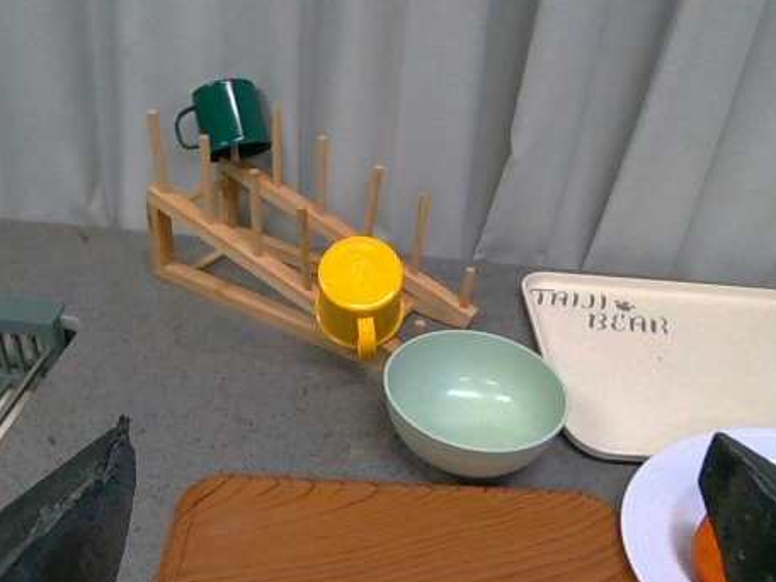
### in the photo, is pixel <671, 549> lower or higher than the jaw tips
lower

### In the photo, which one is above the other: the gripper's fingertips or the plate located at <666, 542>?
the gripper's fingertips

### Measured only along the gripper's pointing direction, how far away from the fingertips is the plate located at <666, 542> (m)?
approx. 0.226m

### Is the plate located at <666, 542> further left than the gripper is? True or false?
false

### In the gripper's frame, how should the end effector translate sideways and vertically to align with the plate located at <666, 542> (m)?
right: 0.192m / down: 0.268m

